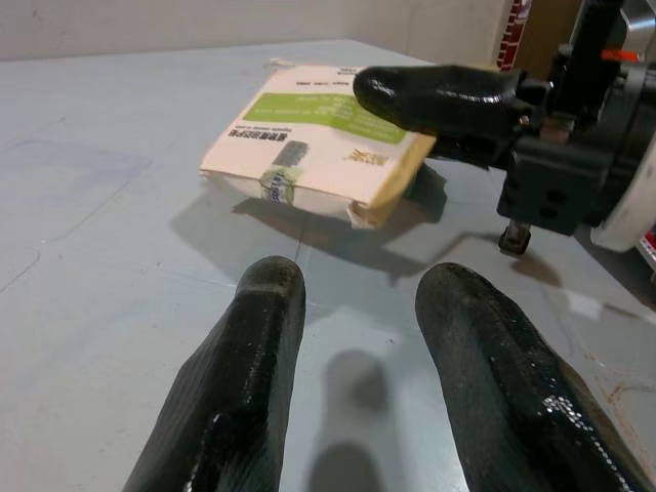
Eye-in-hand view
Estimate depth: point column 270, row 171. 18.0 cm
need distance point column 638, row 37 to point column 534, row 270 10.2 cm
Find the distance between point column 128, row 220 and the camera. 22.2 cm
